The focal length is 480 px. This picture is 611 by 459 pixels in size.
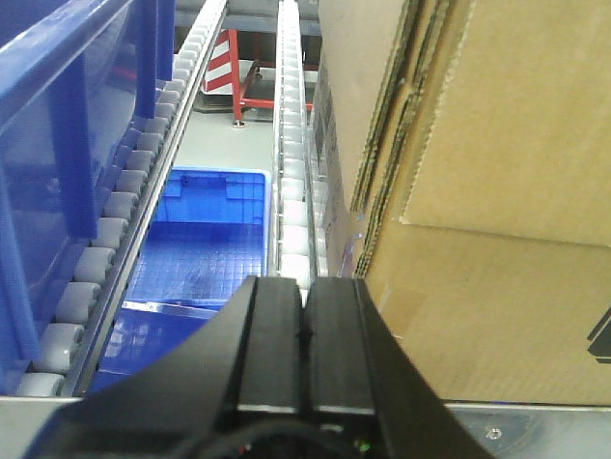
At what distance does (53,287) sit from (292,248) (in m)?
0.174

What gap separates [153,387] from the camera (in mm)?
69

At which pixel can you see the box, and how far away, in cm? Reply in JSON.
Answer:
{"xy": [498, 239], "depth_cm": 20.1}

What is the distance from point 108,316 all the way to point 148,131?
0.237 metres

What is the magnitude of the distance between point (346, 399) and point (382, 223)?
0.136 meters

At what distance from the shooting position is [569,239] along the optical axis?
0.199 metres

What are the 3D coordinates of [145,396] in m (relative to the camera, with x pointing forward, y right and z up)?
(0.066, -0.022, -0.023)

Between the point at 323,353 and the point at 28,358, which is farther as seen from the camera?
the point at 28,358

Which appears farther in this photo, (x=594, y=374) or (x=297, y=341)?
(x=594, y=374)

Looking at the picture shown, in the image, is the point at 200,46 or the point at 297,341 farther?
the point at 200,46

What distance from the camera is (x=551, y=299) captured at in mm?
230

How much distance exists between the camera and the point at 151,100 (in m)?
0.510

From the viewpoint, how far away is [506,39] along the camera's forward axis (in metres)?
0.147

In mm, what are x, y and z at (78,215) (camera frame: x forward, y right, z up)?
(327, -156, 9)

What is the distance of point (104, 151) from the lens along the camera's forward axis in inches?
14.67

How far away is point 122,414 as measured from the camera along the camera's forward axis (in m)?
0.061

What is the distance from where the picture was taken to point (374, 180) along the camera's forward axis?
0.204 meters

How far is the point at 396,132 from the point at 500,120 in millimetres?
37
